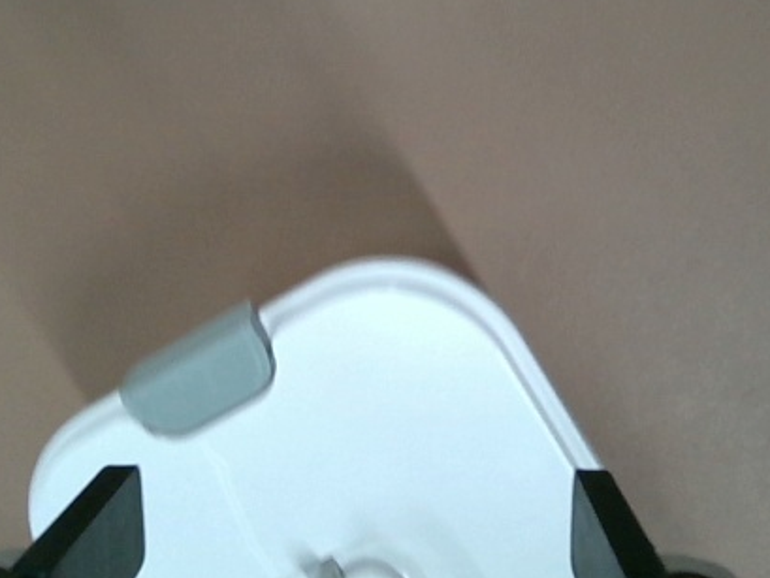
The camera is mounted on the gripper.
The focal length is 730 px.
<question>To place a caption next to the clip inside the gap between the clip and the gripper, should it sit to the right or left of the clip?</question>
<answer>right</answer>
<question>With pixel x growing to the right, is the x of the lid minus the x of the clip positive or negative?</question>
<answer>positive</answer>
